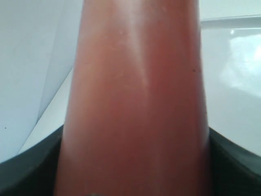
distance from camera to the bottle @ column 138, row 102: 2.9 in.
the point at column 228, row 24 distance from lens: 13.6 in.
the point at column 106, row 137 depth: 2.9 in.
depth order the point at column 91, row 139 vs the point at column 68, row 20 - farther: The point at column 68, row 20.
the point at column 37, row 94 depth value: 20.9 in.
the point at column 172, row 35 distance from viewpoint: 3.3 in.
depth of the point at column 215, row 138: 3.6 in.
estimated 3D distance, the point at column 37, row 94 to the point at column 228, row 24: 18.4 in.
